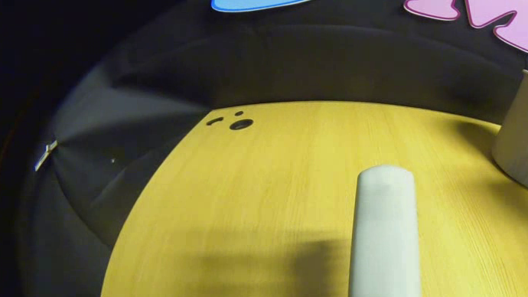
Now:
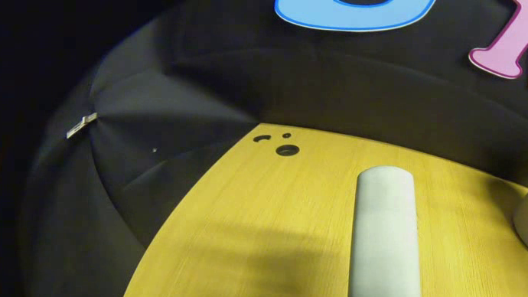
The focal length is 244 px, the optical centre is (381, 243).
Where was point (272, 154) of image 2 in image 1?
[227, 131]
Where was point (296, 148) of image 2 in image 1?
[250, 121]
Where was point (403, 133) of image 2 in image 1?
[357, 90]
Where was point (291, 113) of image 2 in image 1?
[240, 93]
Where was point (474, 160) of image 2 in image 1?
[435, 102]
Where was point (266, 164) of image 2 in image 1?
[222, 142]
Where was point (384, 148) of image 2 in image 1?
[340, 108]
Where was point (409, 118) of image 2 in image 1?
[359, 73]
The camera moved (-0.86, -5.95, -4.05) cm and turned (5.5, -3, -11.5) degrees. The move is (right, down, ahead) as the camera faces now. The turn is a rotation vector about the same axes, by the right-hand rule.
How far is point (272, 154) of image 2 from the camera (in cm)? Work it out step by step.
Same point in image 1: (227, 131)
Lens distortion: too large to triangulate
Estimated depth ≈ 49.0 cm
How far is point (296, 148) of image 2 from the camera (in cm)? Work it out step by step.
Same point in image 1: (250, 121)
Lens distortion: too large to triangulate
Estimated depth ≈ 51.9 cm
